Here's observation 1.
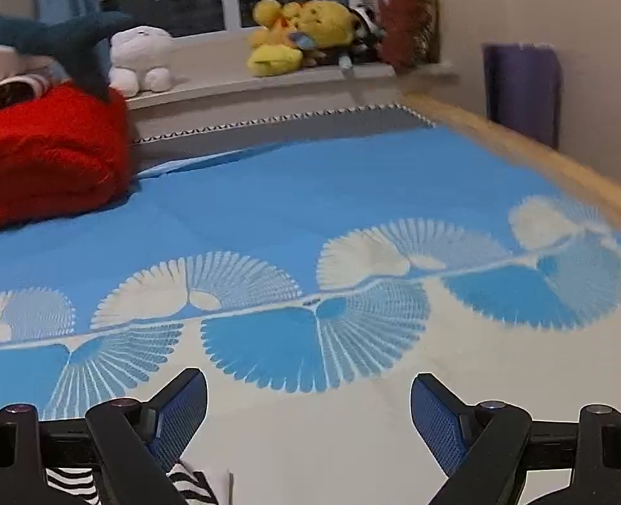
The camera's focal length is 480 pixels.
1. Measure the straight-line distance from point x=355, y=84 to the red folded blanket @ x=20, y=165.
993 mm
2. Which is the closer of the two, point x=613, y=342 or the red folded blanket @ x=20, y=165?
point x=613, y=342
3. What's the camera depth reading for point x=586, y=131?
1117 mm
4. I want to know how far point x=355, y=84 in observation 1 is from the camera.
1414 mm
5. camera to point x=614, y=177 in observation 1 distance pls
1042 mm
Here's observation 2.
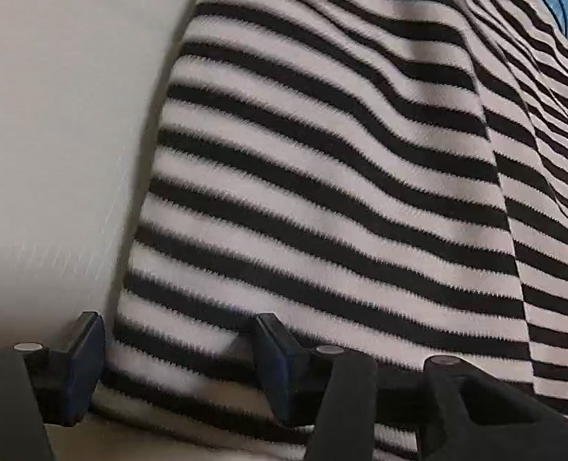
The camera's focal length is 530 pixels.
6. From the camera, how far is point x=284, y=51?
169 mm
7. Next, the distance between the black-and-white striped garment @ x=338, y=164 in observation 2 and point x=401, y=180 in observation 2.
32 mm
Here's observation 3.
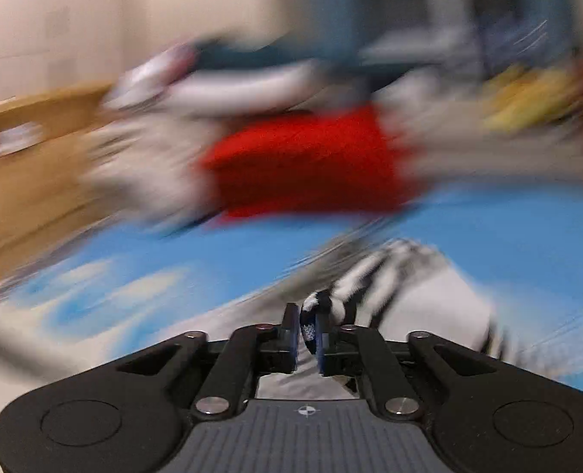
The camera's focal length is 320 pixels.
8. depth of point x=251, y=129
884 mm
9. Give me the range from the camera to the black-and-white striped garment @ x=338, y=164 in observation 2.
176 mm
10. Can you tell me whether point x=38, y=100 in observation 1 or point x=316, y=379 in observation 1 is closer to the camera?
point x=316, y=379 in observation 1
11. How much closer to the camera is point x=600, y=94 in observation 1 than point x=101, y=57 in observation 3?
213 mm
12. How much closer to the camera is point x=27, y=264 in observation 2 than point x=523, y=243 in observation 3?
370 mm
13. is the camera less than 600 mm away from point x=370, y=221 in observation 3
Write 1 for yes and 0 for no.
0
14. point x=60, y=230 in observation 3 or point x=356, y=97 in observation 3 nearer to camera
point x=356, y=97 in observation 3
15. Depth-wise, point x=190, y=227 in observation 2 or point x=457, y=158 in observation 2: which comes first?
point x=190, y=227 in observation 2
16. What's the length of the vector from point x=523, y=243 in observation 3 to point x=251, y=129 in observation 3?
757 mm
